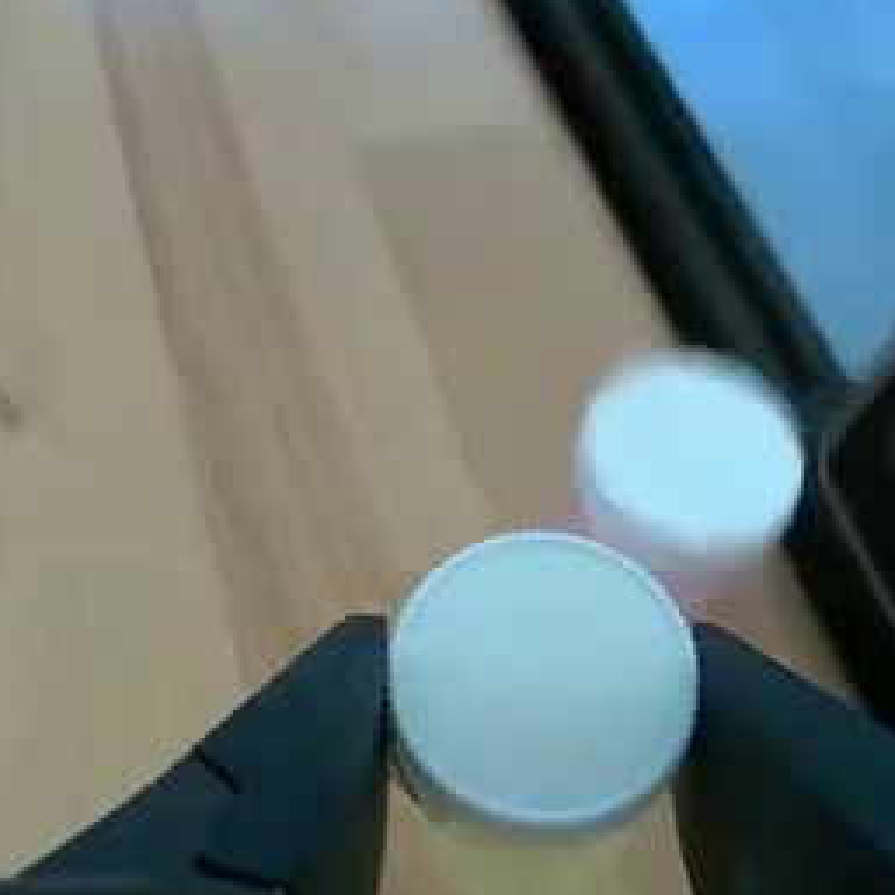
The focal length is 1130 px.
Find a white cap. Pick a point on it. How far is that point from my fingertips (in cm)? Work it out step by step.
Where the fingertips would meet: at (543, 680), depth ≈ 11.0 cm
White cap: at (541, 642), depth ≈ 9.9 cm
Forward = object depth - fingertip depth = 9.9 - 11.0 = -1.1 cm
Right of the fingertips ≈ -0.1 cm
Down from the fingertips ≈ -0.5 cm
Straight-line distance = √(forward² + right² + down²) = √((-1.1)² + (-0.1)² + (-0.5)²) = 1.2 cm
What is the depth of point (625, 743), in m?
0.094
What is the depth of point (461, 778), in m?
0.093
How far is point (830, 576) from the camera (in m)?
0.198
